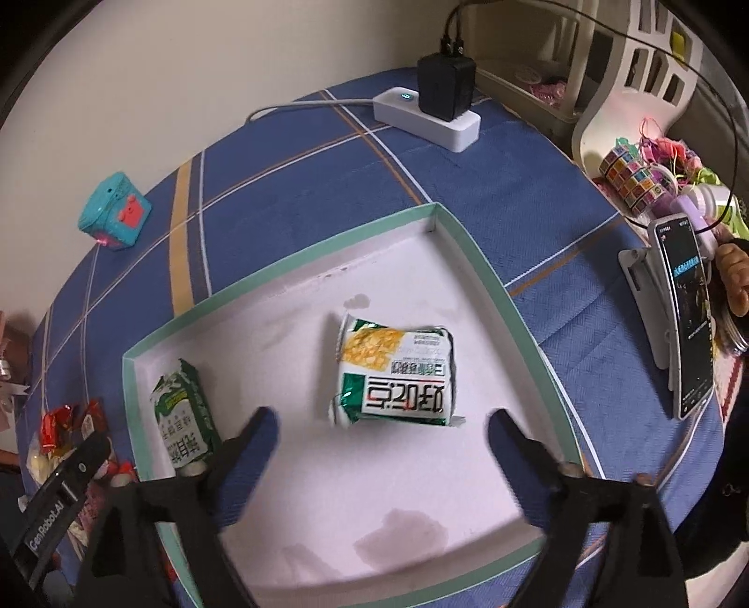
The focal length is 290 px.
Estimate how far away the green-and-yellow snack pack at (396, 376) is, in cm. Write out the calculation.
Physical size ≈ 6.2 cm
Opposite edges: (338, 368), (455, 384)
Size in the image = sqrt((455 - 338)^2 + (384 - 368)^2) = 118 px
Depth = focal length * physical size / size in the image = 290 * 6.2 / 118 = 15.2 cm
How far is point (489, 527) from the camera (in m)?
0.14
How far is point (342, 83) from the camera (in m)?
0.31
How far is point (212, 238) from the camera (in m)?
0.23
